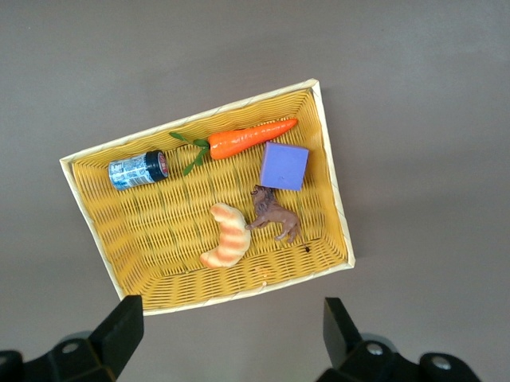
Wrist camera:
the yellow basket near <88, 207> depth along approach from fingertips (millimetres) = 311
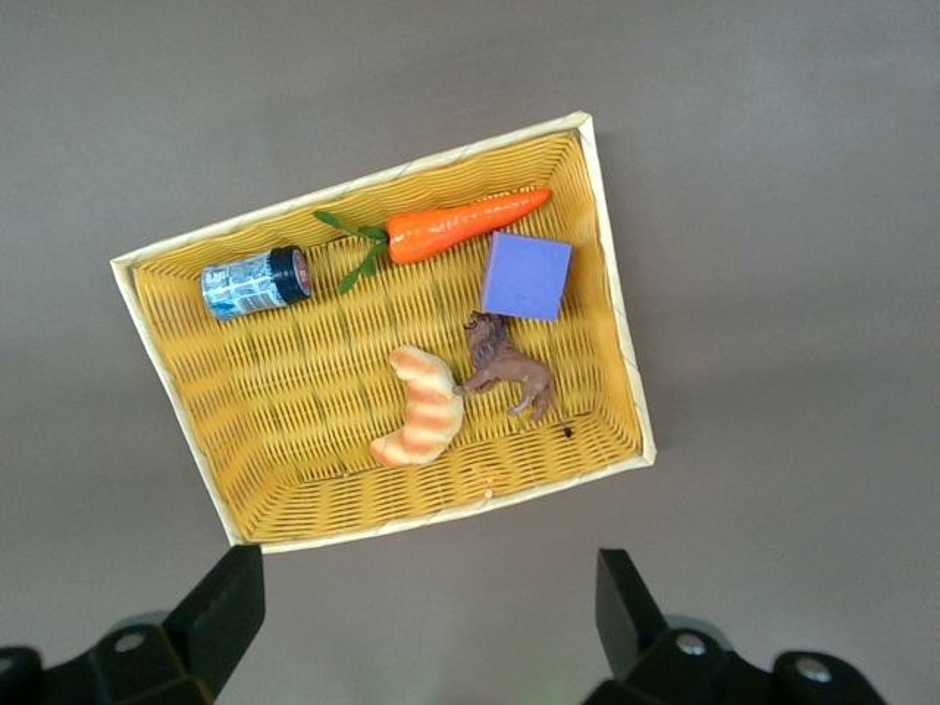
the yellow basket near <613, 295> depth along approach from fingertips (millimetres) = 290
